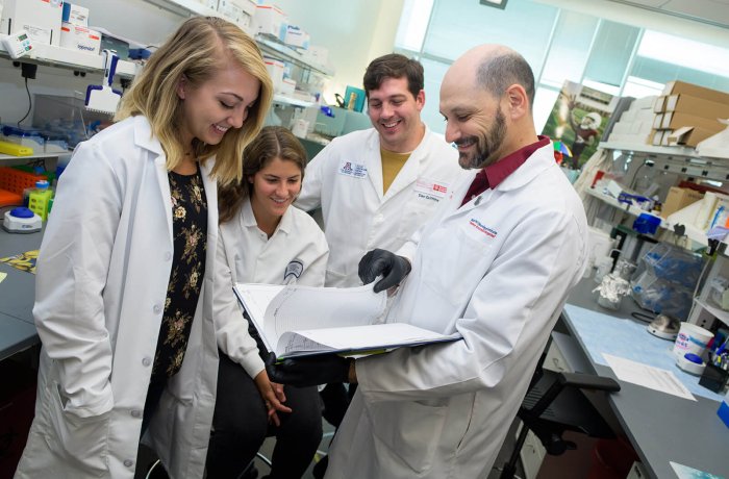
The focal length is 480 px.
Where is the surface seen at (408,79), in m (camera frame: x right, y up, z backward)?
(0.18, 0.66, -1.97)

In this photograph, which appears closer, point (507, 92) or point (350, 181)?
point (507, 92)

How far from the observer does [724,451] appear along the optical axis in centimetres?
139

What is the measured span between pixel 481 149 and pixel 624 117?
3.48 m

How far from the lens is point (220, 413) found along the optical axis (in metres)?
1.49

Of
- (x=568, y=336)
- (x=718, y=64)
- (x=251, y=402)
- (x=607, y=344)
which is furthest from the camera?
(x=718, y=64)

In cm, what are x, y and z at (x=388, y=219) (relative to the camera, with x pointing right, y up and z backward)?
(10, 9, -203)

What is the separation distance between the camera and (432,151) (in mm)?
2109

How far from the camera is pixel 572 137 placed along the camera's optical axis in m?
5.45

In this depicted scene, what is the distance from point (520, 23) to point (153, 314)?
6.53m

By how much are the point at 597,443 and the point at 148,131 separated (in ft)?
6.79

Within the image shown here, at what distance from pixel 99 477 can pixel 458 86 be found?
1282 mm

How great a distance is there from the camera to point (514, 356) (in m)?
1.01

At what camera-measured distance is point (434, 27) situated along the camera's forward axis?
6.54 m

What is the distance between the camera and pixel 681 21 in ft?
18.4

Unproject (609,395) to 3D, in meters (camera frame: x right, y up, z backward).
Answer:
(0.82, -0.52, -1.59)

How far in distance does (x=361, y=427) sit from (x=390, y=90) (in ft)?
4.22

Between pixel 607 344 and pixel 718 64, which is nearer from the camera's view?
pixel 607 344

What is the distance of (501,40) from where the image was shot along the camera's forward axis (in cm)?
643

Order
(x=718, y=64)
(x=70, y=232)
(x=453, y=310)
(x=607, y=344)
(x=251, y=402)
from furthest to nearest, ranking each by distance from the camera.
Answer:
(x=718, y=64) → (x=607, y=344) → (x=251, y=402) → (x=453, y=310) → (x=70, y=232)

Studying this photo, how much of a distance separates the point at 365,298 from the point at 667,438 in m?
0.97

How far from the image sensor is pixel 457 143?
4.07ft

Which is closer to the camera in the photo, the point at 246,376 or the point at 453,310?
the point at 453,310
